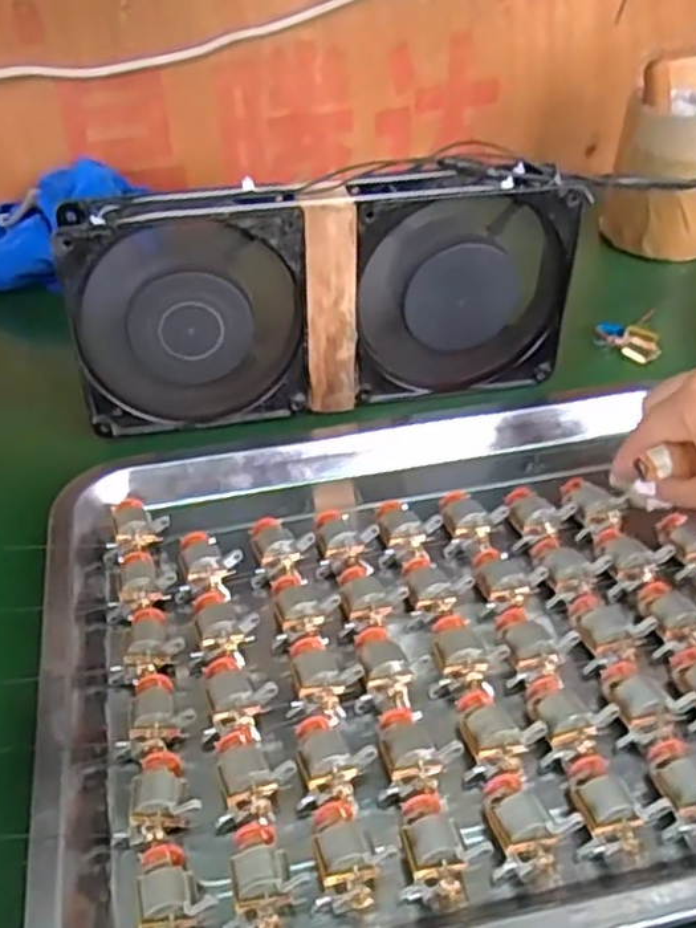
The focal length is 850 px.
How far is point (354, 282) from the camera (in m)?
0.43
